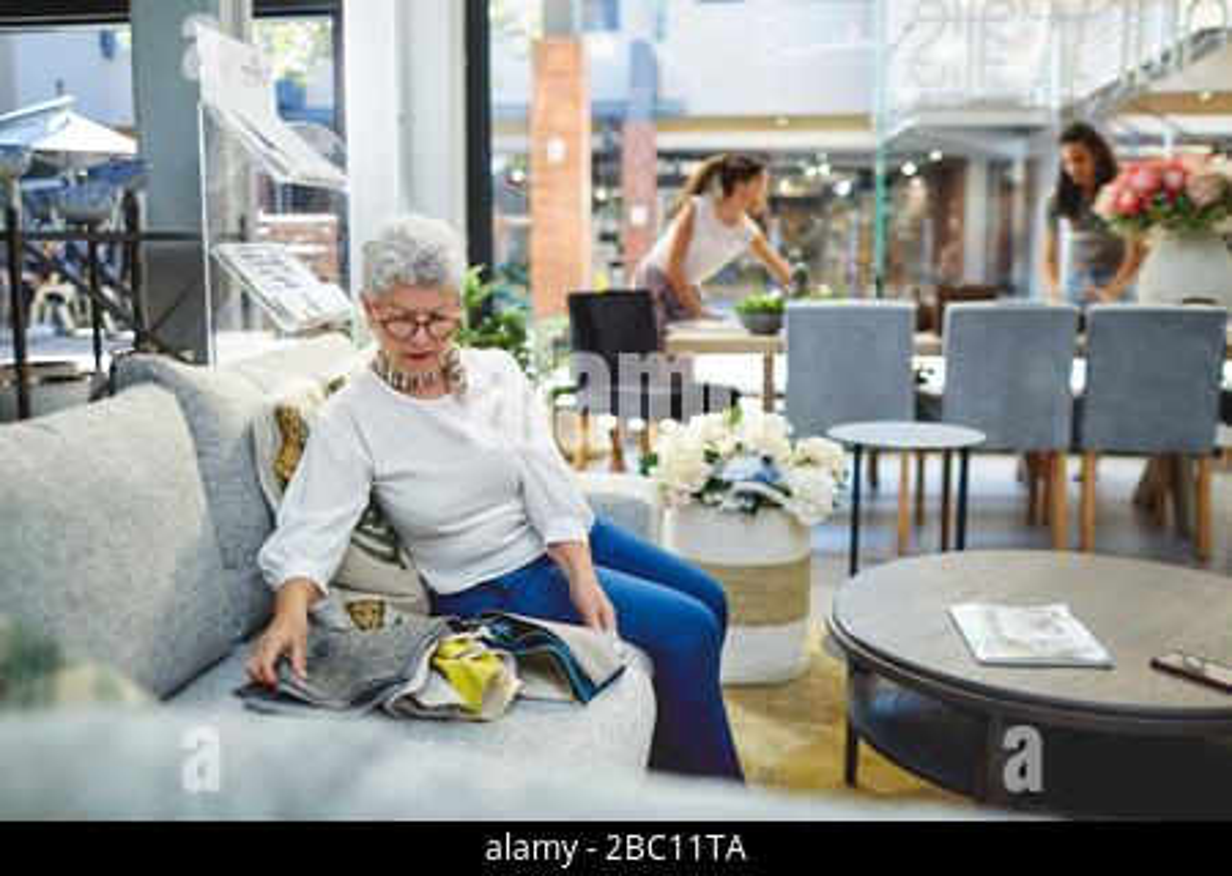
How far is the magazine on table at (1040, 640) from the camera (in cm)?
201.6
